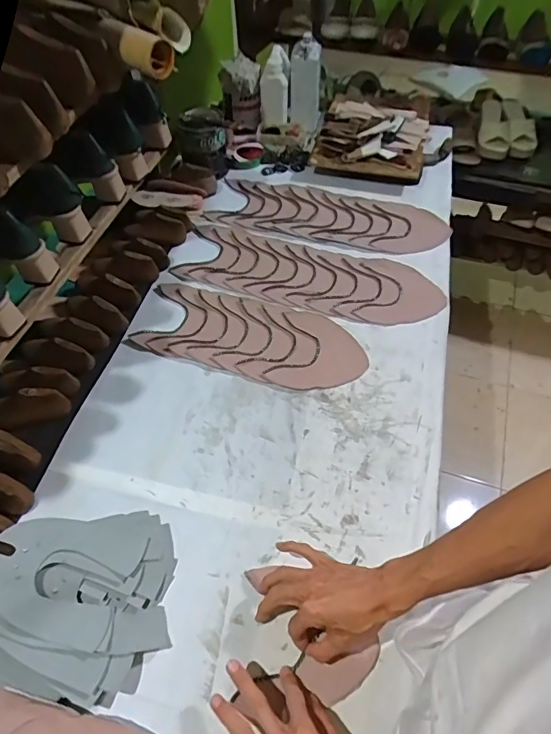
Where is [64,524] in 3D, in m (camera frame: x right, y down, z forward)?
(-0.266, 0.198, 0.584)

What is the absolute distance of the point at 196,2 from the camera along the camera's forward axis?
1730 mm

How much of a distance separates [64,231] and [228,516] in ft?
1.878

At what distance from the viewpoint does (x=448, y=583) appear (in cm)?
45.8

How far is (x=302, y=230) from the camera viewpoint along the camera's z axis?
3.305 ft

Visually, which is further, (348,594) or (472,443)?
(472,443)

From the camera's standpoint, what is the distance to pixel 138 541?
60.6cm

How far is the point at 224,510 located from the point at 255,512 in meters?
0.044

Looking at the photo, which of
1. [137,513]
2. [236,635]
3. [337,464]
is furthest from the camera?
[337,464]

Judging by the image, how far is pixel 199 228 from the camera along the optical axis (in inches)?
40.01

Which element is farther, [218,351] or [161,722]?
[218,351]

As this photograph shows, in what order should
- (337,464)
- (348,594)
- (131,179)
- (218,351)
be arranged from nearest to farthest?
(348,594), (337,464), (218,351), (131,179)

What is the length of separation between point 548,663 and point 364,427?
1.581 feet

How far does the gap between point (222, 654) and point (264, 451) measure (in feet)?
0.886

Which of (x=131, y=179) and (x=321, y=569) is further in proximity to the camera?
(x=131, y=179)

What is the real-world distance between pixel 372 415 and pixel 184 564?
362mm

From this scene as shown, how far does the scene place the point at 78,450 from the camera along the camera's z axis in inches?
28.59

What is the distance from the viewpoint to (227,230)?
101.1cm

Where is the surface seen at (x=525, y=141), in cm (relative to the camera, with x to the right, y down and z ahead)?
(74.2, -67.0, 138.1)

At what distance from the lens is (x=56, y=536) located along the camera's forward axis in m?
0.569

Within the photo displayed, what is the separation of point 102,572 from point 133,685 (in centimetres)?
13.4

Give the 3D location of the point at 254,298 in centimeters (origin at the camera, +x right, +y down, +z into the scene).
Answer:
(-4.0, -13.2, 89.6)

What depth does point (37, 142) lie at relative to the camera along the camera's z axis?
25.41 inches
